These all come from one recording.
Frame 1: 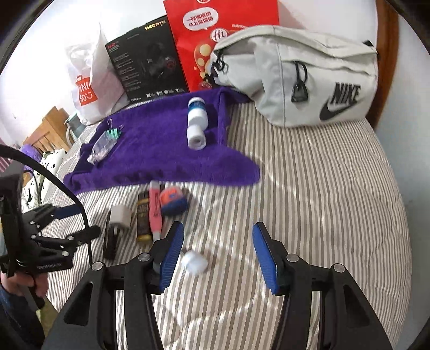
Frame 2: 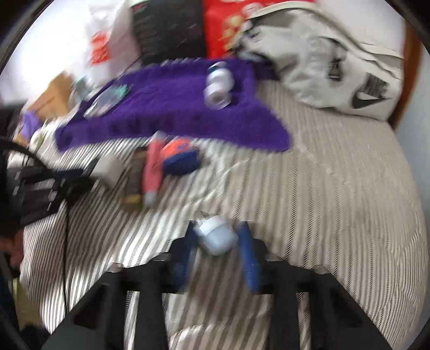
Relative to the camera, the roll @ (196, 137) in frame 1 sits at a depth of 246mm.
